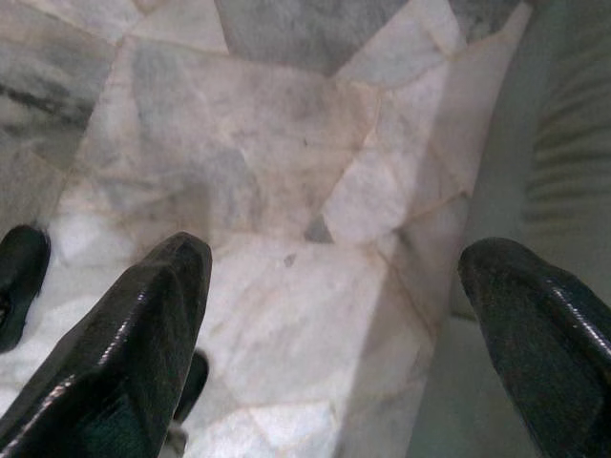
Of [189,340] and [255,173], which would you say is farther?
[255,173]

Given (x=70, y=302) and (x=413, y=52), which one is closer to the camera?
(x=70, y=302)

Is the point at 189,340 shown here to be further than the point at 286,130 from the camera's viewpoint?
No

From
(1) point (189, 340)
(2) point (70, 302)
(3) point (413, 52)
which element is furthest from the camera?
(3) point (413, 52)

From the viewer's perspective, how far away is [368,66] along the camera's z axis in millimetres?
771

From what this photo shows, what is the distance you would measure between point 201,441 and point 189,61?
665 mm

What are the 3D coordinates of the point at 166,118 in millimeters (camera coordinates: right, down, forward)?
(-250, -187, 685)

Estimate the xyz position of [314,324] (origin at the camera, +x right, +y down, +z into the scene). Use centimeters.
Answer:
(1.3, 18.0, 69.1)

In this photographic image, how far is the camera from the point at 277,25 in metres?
0.744

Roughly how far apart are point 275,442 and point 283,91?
2.063 feet

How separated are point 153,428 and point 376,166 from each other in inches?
28.10

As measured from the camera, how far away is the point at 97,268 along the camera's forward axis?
633 millimetres

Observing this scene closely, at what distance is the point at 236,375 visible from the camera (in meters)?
0.661

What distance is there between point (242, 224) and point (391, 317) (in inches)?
12.72

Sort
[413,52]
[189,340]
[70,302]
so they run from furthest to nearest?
[413,52] → [70,302] → [189,340]

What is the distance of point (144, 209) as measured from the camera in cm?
65.8

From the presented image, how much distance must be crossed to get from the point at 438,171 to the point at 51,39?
74.8 cm

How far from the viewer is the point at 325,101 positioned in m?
0.743

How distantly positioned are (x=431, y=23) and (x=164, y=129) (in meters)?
0.591

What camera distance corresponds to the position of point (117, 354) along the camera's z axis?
5.8cm

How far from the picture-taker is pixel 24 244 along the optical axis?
1.952 feet

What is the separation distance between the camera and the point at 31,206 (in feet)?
2.055

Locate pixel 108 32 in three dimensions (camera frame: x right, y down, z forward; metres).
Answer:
(-0.355, -0.341, 0.685)
